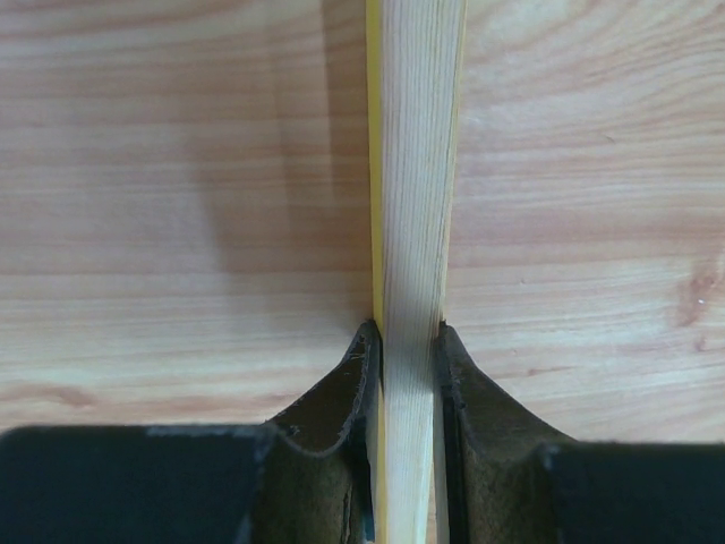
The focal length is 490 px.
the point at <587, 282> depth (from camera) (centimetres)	16
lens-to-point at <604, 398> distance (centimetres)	20
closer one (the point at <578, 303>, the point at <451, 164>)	point at <451, 164>
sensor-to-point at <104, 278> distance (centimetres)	13
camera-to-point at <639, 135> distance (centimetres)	13
